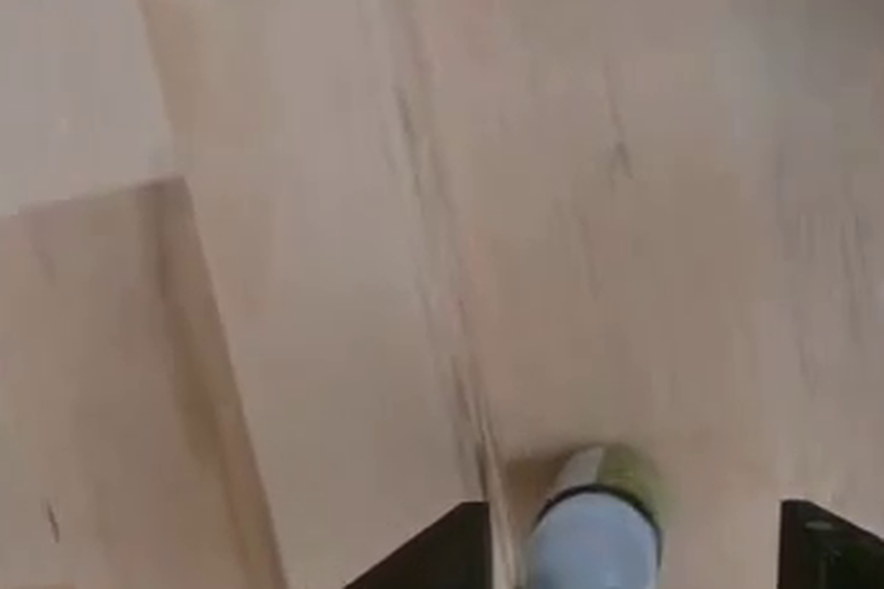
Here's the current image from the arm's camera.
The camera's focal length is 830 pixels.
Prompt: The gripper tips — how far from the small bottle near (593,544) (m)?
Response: About 0.007 m.

